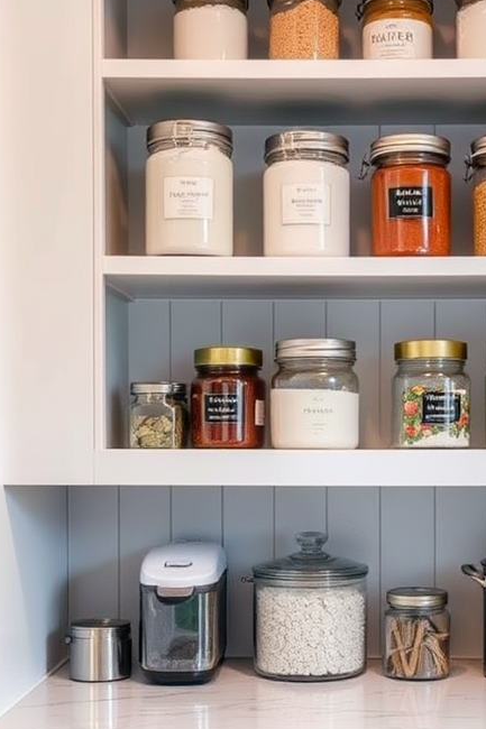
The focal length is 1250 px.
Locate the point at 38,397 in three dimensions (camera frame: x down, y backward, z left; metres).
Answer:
(0.05, -1.85, 0.30)

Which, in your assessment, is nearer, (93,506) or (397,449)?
(397,449)

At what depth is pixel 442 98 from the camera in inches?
77.4

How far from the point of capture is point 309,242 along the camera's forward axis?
6.11 ft

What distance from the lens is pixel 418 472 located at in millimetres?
1823

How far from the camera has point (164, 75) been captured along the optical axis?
6.18ft

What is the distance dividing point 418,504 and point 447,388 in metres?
0.34

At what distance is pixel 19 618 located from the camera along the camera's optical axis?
1.87m

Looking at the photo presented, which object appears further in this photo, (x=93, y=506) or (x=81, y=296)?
(x=93, y=506)

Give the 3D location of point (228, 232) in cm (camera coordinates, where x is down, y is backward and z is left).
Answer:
(-19, -190, 2)

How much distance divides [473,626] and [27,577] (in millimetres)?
776

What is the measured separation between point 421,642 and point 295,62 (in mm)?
896

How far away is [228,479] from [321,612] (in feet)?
0.89

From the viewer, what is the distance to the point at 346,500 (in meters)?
2.16

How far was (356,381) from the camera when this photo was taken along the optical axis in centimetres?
193

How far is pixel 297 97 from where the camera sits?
1982 mm

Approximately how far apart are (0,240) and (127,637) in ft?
2.13

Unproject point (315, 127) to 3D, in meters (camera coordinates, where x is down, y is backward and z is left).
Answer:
(-0.40, -2.19, -0.13)

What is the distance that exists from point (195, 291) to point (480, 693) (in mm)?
797

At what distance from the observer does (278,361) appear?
1.94m
